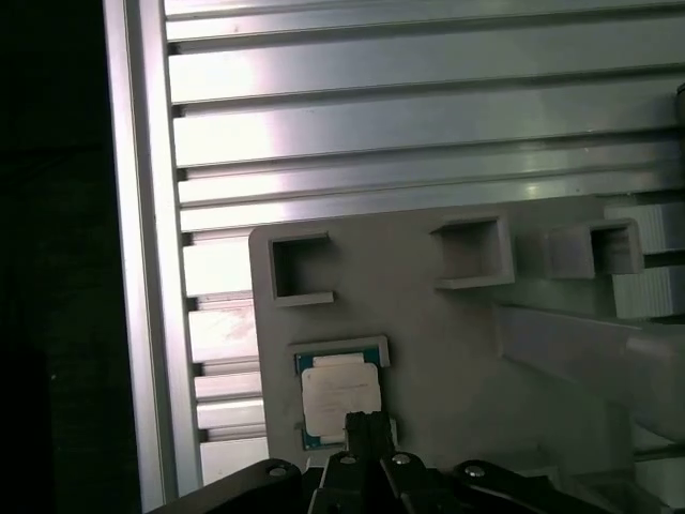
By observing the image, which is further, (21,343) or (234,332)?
(21,343)

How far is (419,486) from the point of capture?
0.099 m

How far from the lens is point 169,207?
0.849 feet

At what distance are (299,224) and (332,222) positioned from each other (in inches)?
0.80

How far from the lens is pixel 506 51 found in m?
0.266

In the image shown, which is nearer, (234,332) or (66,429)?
(234,332)

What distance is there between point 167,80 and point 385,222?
0.161m

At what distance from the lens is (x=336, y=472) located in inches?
4.17

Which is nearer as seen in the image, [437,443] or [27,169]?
[437,443]

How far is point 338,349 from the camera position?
9.48 inches

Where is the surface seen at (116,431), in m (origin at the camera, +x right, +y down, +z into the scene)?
(-0.576, 0.430, 1.075)

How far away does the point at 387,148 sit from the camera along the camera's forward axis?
10.33 inches

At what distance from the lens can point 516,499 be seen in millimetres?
97

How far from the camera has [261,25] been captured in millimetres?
264

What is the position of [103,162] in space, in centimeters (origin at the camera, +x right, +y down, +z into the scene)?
(-61.4, -25.9, 108.5)

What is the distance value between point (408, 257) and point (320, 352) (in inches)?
3.00

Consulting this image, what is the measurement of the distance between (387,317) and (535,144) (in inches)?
5.67

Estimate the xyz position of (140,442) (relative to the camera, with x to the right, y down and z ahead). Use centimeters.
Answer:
(-12.1, 10.8, 25.3)

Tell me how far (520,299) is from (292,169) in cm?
16.0

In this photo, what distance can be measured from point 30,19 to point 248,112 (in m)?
1.233

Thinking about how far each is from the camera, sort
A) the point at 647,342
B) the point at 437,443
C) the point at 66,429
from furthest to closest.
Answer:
the point at 66,429, the point at 437,443, the point at 647,342

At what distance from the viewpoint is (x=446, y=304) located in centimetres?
25.4

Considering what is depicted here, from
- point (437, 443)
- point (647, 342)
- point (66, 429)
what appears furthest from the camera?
point (66, 429)
